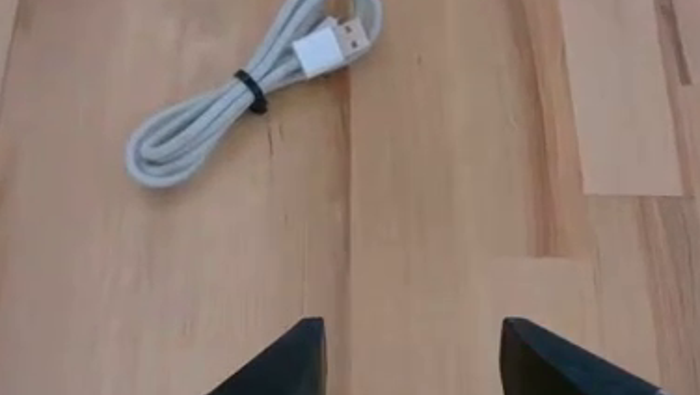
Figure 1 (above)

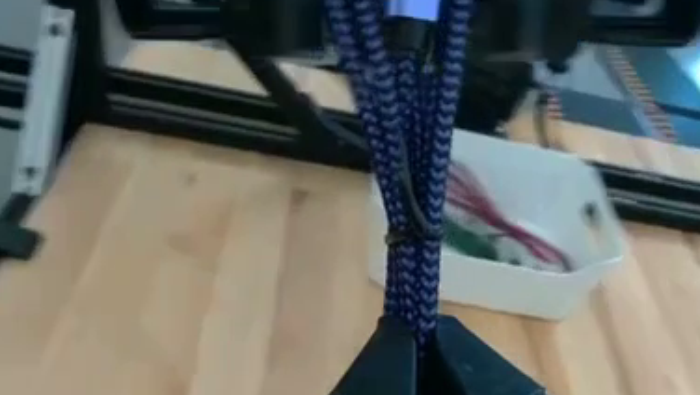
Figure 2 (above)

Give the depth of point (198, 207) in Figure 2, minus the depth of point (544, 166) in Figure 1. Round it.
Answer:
27 centimeters
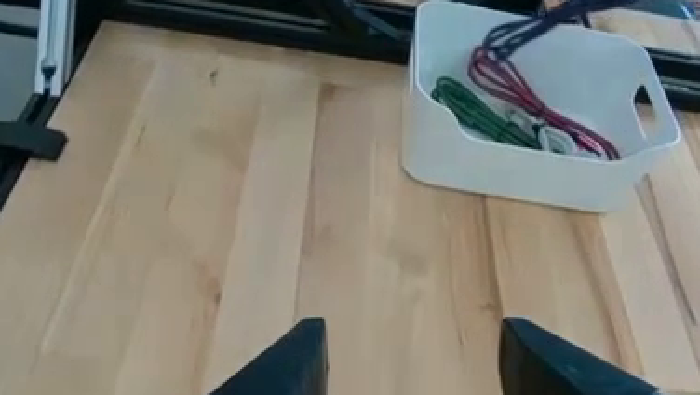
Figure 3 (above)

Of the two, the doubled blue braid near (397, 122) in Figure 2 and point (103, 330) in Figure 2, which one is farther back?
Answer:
point (103, 330) in Figure 2
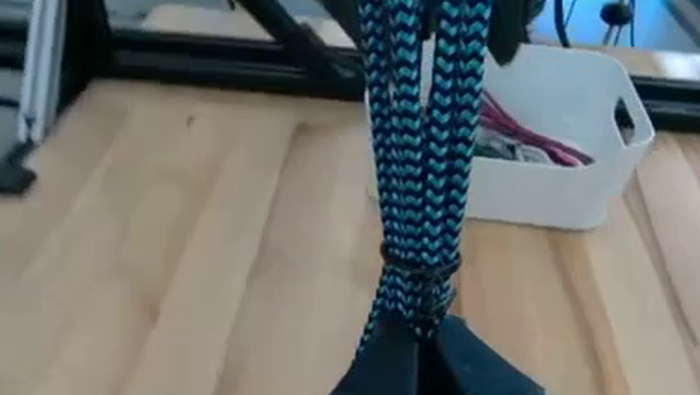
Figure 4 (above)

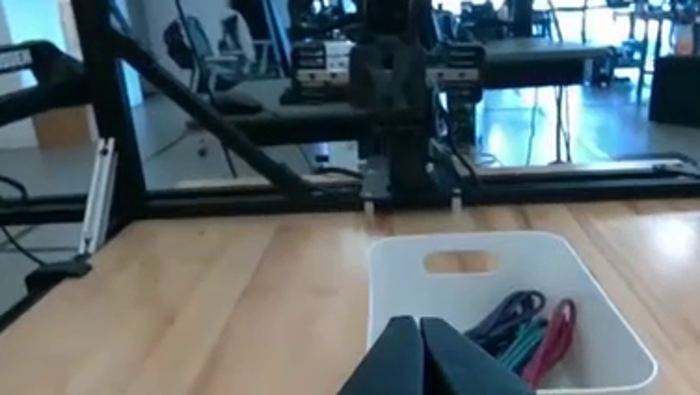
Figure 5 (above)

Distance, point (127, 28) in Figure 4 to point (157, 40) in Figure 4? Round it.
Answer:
approximately 4 centimeters
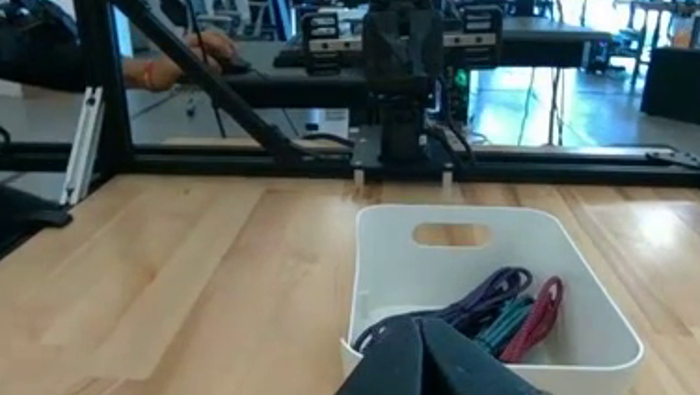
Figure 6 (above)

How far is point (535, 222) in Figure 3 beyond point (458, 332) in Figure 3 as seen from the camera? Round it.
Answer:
approximately 8 centimeters
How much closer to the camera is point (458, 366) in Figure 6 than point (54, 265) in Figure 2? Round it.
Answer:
35 centimeters
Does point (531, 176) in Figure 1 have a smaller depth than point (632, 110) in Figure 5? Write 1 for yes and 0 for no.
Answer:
1
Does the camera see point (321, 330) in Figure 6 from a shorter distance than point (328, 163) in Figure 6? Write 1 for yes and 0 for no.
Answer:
1
